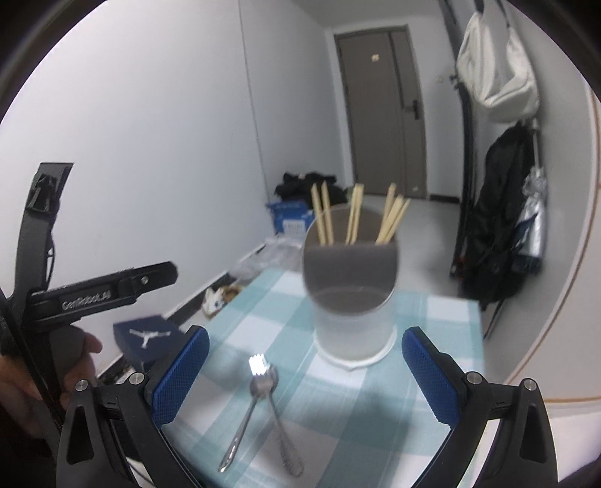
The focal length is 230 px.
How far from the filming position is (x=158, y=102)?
2.252ft

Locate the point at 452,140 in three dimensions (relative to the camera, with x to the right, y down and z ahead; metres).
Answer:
(1.457, -1.206, 1.773)

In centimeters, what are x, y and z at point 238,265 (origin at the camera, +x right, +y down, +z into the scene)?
(-34.6, 2.6, 113.3)

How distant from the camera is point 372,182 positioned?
98.71 inches

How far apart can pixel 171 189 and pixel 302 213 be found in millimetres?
793

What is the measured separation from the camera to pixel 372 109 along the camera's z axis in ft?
6.699

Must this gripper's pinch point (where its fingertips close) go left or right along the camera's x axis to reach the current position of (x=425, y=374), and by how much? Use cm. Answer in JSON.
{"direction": "right", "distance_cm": 4.7}

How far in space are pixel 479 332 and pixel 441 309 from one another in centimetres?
8.0

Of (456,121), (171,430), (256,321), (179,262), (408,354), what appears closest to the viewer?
(408,354)

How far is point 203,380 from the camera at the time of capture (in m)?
0.277

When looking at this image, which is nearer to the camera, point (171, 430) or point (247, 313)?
point (171, 430)

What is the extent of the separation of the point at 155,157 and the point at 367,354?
3.444 feet

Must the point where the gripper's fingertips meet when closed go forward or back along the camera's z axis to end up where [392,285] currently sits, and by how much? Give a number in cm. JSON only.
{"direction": "forward", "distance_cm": 9.8}

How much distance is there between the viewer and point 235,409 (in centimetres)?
23.8

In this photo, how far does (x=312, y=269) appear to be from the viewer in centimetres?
26.9

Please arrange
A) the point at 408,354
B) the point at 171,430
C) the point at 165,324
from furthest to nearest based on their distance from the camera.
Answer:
the point at 165,324 > the point at 171,430 > the point at 408,354

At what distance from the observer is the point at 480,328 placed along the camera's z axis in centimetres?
27.6

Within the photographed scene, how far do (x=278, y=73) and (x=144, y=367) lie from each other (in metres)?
1.892

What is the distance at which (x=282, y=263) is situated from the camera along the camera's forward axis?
114.5 centimetres

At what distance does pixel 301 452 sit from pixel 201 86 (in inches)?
54.31

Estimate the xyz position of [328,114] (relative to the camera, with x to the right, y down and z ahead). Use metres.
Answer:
(0.209, -1.486, 2.014)

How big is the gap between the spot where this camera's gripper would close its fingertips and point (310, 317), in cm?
25.2

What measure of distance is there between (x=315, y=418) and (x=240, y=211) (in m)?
1.215

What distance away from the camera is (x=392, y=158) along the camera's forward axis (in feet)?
7.335

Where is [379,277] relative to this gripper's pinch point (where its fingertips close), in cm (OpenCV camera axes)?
(8.0, -1.8, 12.5)

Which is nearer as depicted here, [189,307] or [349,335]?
[349,335]

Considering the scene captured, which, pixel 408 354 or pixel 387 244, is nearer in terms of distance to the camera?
pixel 408 354
